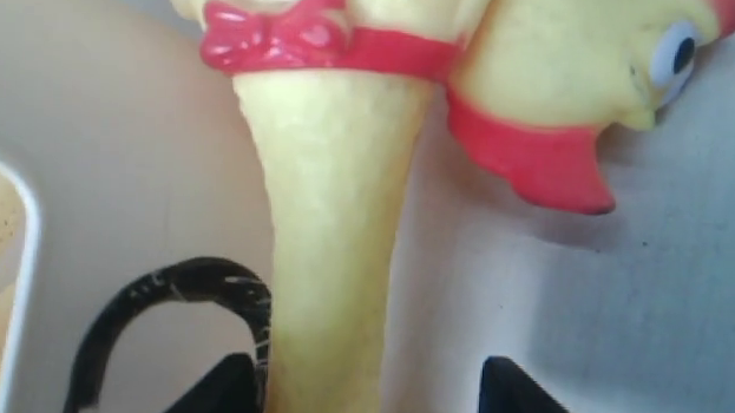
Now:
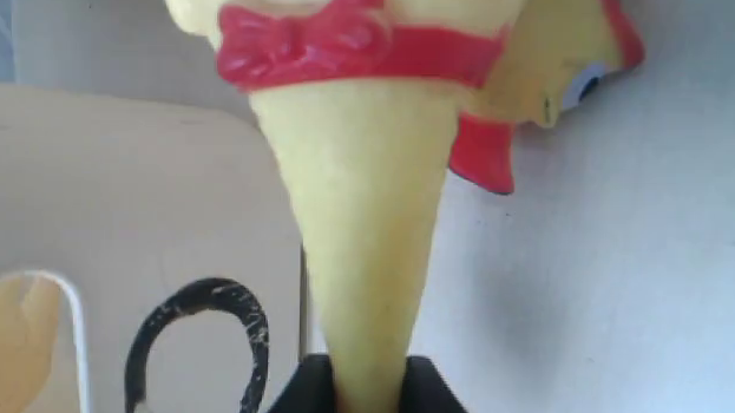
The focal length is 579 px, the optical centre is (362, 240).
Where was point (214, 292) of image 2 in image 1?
[226, 280]
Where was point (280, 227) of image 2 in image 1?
hidden
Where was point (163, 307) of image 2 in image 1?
[155, 277]
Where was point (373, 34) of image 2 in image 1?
moved
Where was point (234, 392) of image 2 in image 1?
out of view
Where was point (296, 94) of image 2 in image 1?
moved
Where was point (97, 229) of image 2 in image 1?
[92, 136]
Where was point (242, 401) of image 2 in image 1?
out of view
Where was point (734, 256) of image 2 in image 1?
out of view
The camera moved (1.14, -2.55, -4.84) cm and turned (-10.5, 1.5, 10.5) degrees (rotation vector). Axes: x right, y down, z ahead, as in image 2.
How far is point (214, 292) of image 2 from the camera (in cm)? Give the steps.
Match in image 1: (226, 280)
Lens distortion: small
Corrected for the turn = (226, 280) rotated by (10.5, -1.5, -10.5) degrees = (210, 200)
Shift in y = 200 - 292 = -92 px
Pixels from centre = 200 - 240 = -40 px
Depth = (focal length * move down - pixels from centre * move ahead) / shift = (579 * (-2.55) - (-40) * (-4.84)) / (-92) = (-1476.45 - 193.6) / (-92) = -1670.05 / (-92) = 18.2 cm
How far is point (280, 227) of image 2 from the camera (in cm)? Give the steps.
Match in image 1: hidden, so can't triangulate
Estimated depth: about 20.8 cm
